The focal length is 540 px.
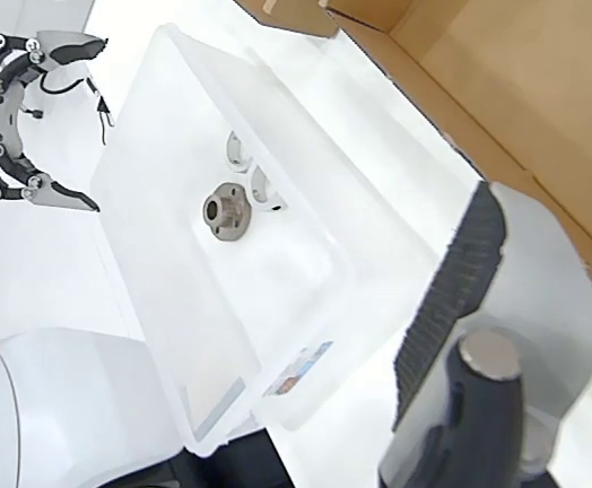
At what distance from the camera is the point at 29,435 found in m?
0.455

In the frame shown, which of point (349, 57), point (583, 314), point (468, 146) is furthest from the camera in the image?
point (349, 57)

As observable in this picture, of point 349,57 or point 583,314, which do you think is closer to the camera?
point 583,314

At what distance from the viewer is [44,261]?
8.397 ft

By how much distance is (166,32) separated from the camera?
426 mm

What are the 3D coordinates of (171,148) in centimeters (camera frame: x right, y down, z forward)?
(-13.3, -9.5, 53.4)

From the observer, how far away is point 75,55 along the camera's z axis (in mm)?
357

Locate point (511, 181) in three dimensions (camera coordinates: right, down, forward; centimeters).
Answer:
(10.4, -3.1, 28.5)

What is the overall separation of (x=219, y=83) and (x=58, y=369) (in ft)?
1.053

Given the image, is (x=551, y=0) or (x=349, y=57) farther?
(x=349, y=57)

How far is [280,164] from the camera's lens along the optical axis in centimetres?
33.4

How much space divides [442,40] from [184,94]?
0.784 ft

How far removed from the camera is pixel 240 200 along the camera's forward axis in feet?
1.617

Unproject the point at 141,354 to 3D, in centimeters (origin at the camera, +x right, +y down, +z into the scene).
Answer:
(-17.8, 12.4, 59.1)

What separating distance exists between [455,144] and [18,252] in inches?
120.86

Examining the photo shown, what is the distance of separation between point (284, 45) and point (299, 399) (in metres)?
0.298

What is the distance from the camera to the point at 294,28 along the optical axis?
15.72 inches

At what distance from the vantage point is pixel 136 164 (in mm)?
526

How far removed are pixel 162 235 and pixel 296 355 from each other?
0.254m

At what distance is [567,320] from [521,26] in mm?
293

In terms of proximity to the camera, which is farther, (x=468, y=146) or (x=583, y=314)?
(x=468, y=146)

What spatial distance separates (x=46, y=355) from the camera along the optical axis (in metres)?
0.514

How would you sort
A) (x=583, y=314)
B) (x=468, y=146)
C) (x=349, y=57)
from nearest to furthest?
(x=583, y=314)
(x=468, y=146)
(x=349, y=57)
